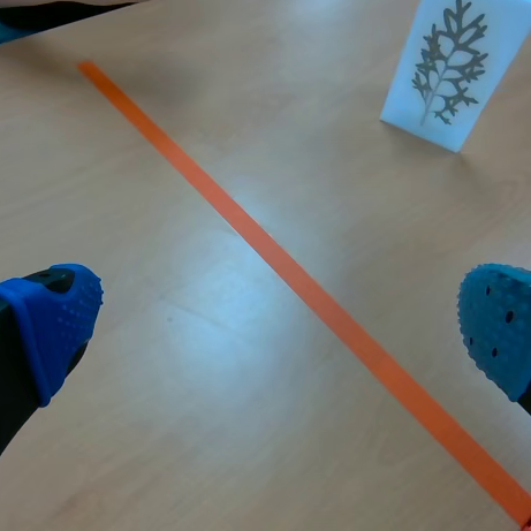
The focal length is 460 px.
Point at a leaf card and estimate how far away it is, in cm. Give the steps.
Pixel: (459, 65)
Edges: (408, 36), (501, 77)
Size in the image = √((501 − 408)² + (77 − 36)²) = 102 px
Actual size ≈ 9.1 cm
Depth = focal length × actual size ÷ size in the image = 460 × 9.1 ÷ 102 = 41.0 cm
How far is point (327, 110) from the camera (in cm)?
50.2
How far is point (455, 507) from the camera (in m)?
0.273
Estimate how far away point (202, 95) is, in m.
0.510
